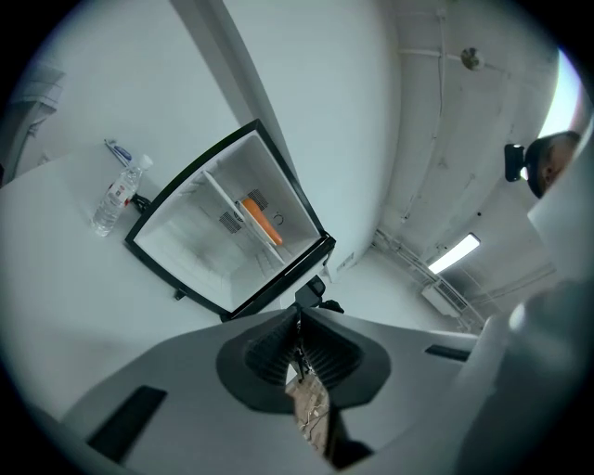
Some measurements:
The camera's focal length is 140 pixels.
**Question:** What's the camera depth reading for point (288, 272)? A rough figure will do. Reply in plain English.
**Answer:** About 47 cm from the camera.

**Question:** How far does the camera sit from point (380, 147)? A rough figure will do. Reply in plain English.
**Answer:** Close to 129 cm.

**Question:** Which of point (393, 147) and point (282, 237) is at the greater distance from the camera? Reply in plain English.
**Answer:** Point (393, 147), I'd say.

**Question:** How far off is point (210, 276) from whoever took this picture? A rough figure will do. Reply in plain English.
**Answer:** Maybe 47 cm.

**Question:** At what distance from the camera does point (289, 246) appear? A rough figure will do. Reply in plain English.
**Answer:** I'd estimate 53 cm.

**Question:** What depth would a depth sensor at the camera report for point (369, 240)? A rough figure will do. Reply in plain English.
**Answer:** Approximately 297 cm.

